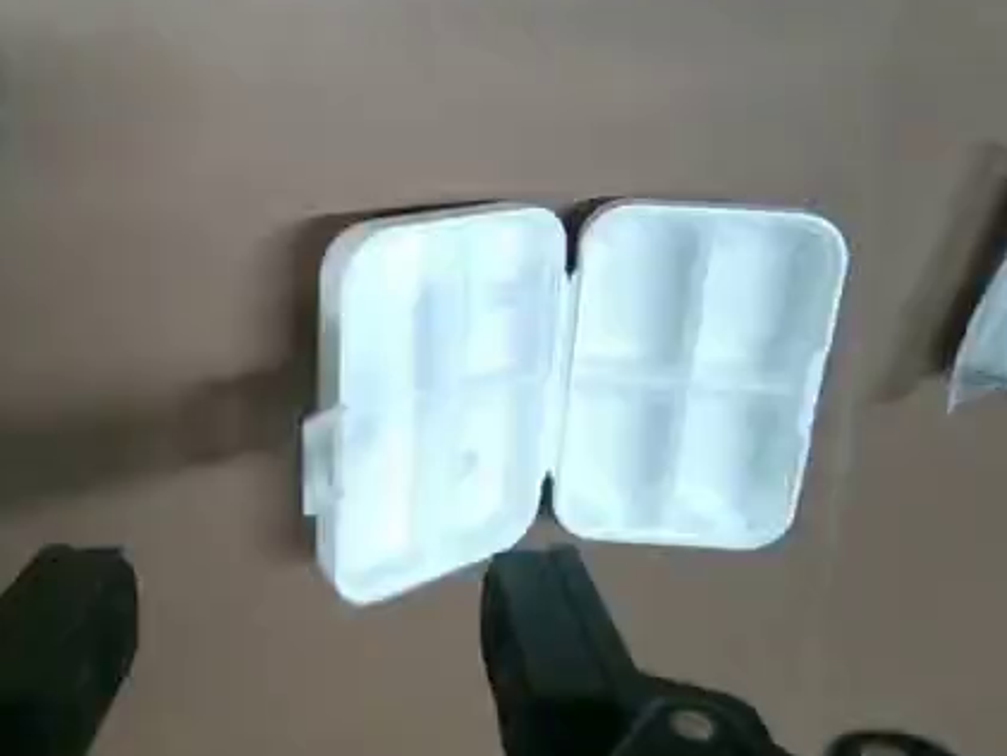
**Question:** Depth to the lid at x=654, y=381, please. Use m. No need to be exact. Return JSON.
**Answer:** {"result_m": 0.28}

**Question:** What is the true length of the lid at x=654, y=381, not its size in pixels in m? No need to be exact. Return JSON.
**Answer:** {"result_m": 0.15}

